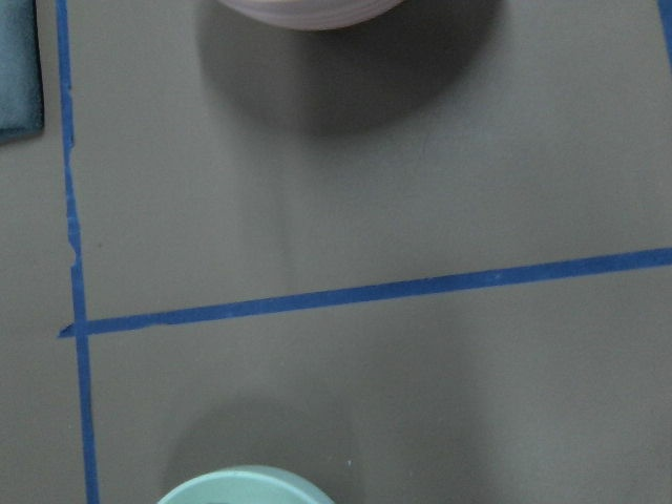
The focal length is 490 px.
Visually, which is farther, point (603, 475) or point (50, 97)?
point (50, 97)

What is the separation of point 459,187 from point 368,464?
0.583 feet

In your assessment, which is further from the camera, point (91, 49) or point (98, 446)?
point (91, 49)

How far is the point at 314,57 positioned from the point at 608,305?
0.236m

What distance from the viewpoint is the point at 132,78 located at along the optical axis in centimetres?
34.6

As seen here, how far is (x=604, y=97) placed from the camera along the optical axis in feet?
0.933

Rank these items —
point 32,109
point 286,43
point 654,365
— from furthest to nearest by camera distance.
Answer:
point 32,109
point 286,43
point 654,365

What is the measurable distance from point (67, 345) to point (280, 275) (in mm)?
163

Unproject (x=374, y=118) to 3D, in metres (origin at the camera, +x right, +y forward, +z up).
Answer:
(0.024, 0.310, 0.085)

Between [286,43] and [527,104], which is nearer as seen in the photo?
[527,104]

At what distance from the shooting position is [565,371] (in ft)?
0.911

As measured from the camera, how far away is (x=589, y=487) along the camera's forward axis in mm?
271

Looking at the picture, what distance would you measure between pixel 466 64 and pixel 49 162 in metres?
0.299

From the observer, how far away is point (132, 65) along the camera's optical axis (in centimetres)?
34.7

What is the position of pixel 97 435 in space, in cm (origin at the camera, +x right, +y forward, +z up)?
(-16.4, 33.1, -12.6)

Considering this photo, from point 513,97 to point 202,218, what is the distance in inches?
8.41

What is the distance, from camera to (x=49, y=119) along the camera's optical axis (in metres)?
0.357

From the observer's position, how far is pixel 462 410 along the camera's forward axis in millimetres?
287

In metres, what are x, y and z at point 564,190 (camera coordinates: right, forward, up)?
(0.133, 0.285, 0.035)

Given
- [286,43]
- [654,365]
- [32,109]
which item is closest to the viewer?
[654,365]

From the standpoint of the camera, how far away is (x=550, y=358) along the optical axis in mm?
280

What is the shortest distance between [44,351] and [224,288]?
14.2 centimetres

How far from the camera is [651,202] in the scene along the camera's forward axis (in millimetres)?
275
